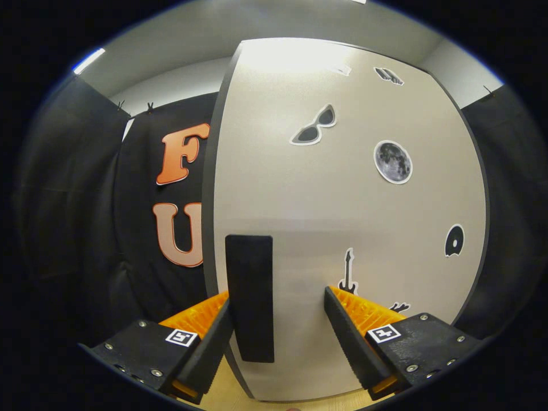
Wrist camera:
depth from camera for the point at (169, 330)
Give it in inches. ~2.5 inches
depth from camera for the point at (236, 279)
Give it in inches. ~4.6 inches
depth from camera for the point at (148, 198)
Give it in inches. ~24.9 inches
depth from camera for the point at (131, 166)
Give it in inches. ~25.6 inches
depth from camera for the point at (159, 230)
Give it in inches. ~24.4 inches
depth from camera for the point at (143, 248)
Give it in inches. ~24.1 inches
